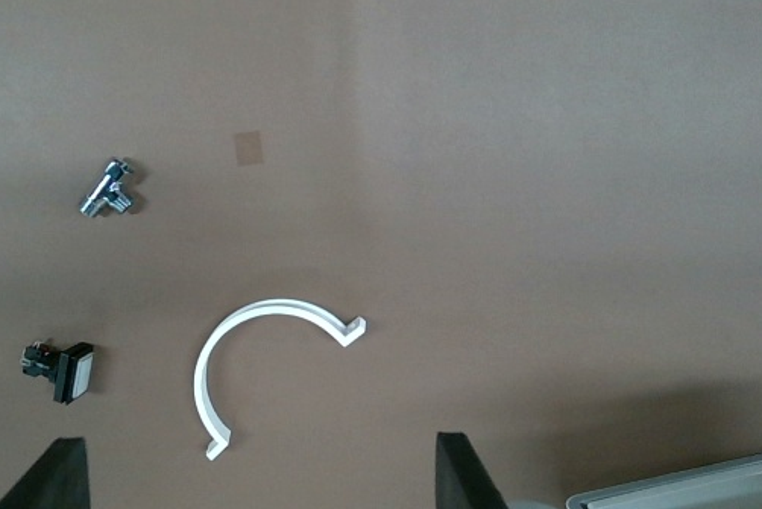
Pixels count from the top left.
> From fingertips to the white curved strip at column 278, row 307, what's the distance? A rough figure will do.
The white curved strip at column 278, row 307 sits 382 millimeters from the gripper's fingertips.
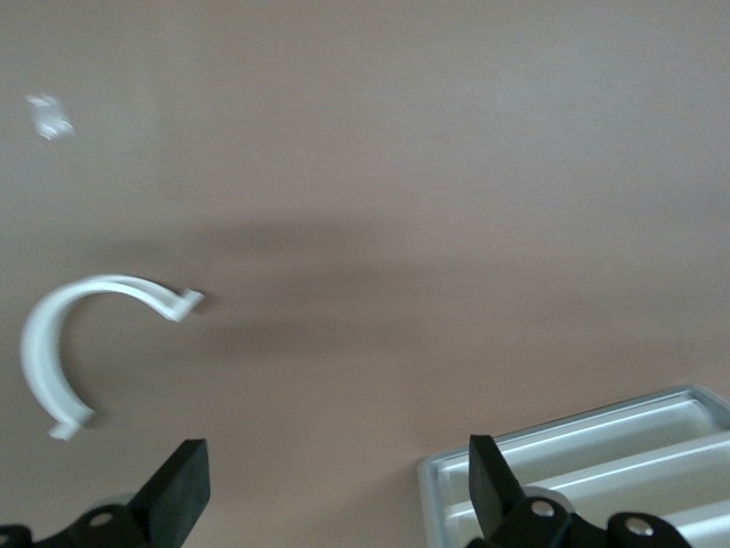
> From fingertips to the white curved strip at column 43, row 324, what's the distance? A rough figure will do.
The white curved strip at column 43, row 324 sits 374 millimeters from the gripper's fingertips.
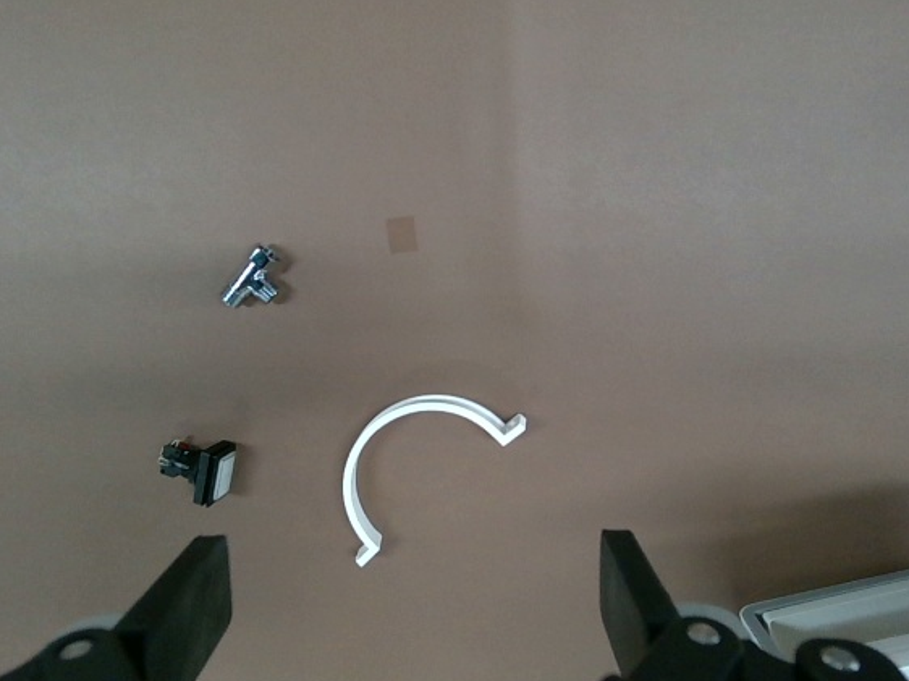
> From fingertips to the white curved strip at column 505, row 431, what's the distance? A rough figure will do.
The white curved strip at column 505, row 431 sits 388 millimeters from the gripper's fingertips.
